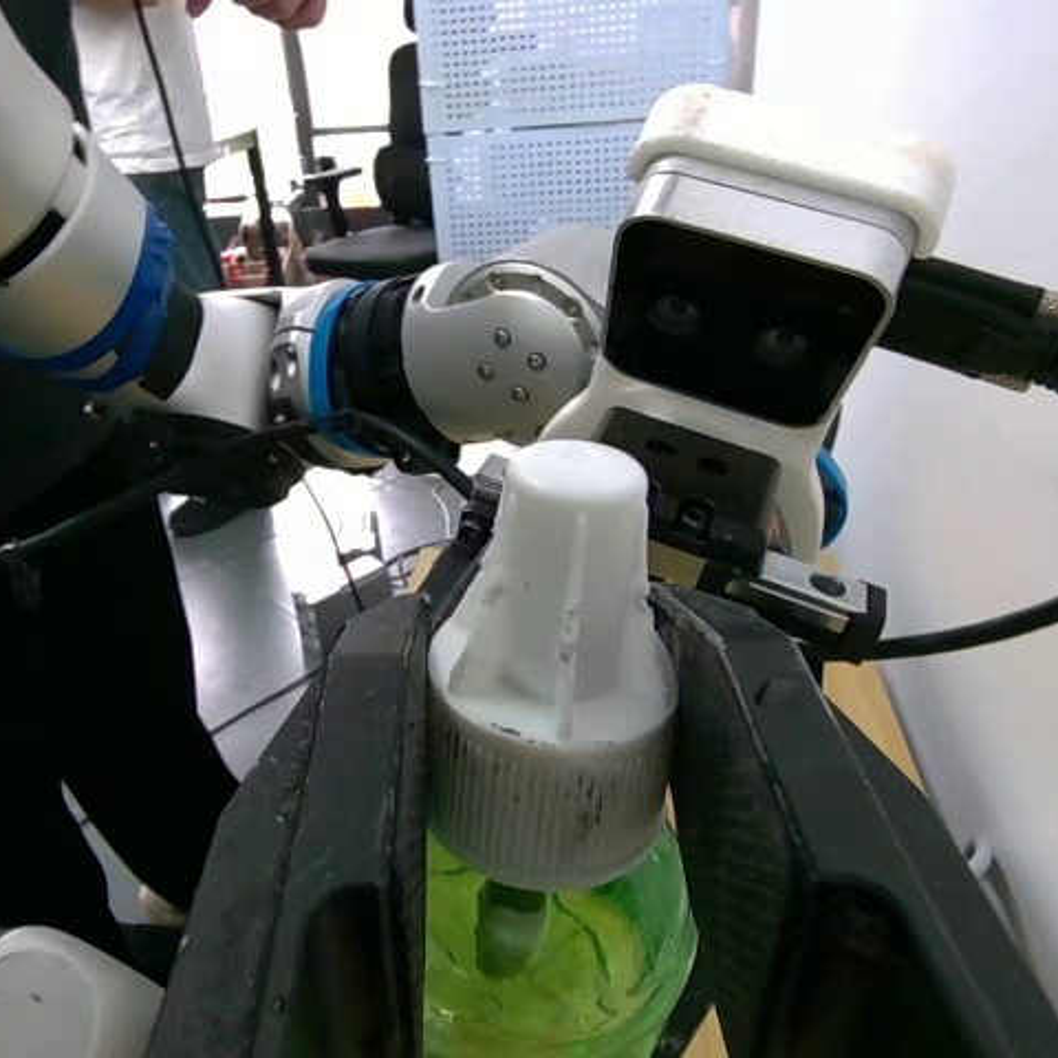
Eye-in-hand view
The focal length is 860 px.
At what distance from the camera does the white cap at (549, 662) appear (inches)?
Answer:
3 inches
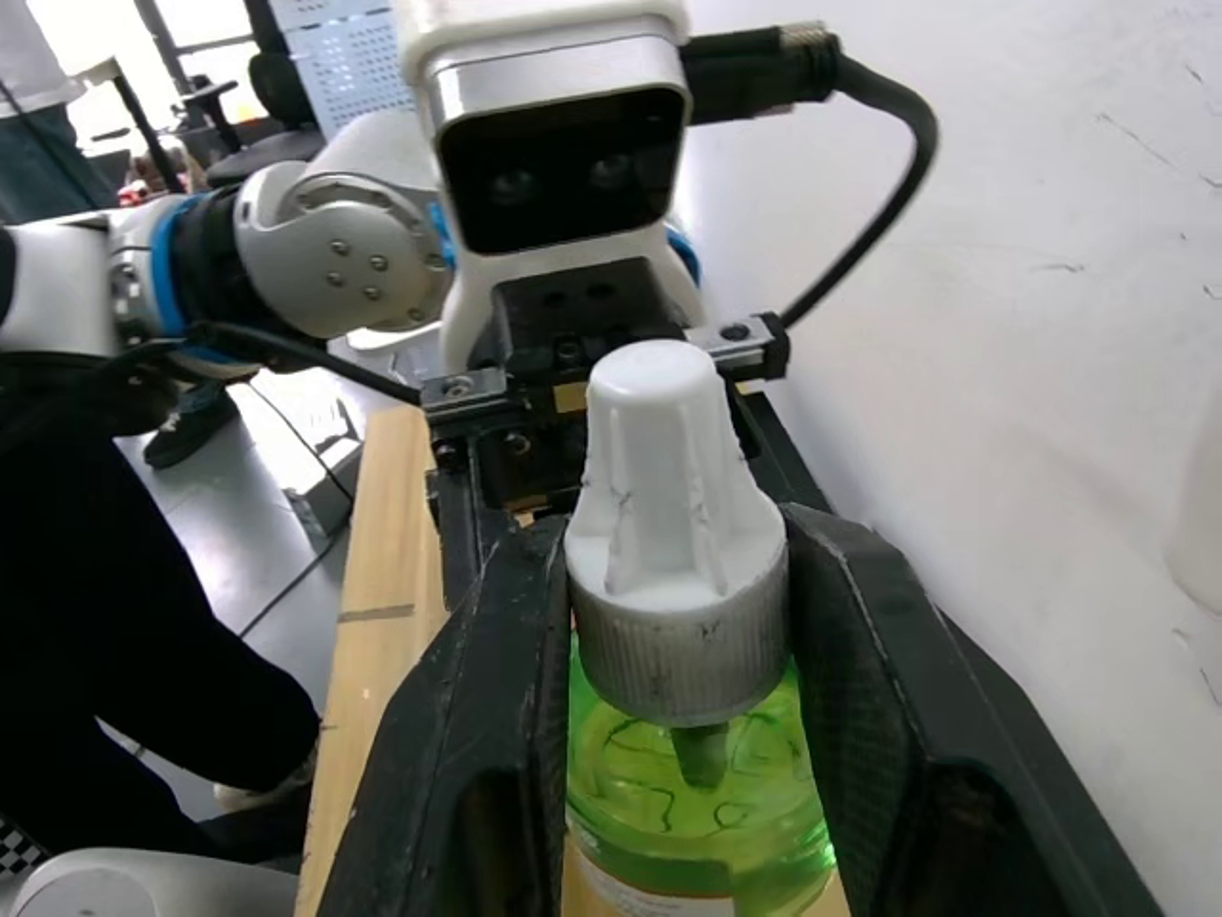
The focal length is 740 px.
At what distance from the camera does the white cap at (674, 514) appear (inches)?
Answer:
3 inches
